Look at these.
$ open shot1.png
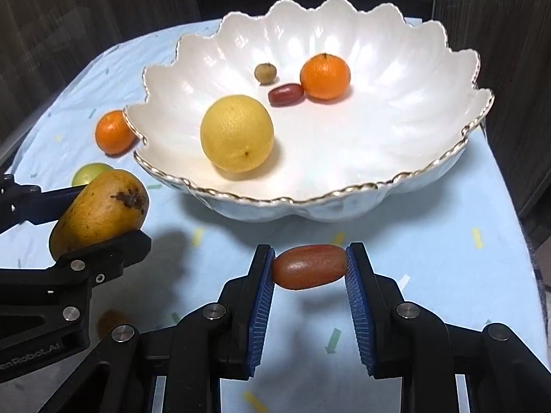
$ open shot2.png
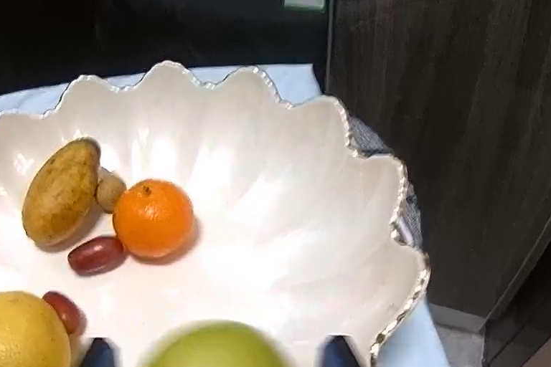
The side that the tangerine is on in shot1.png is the left.
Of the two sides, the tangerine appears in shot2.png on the left.
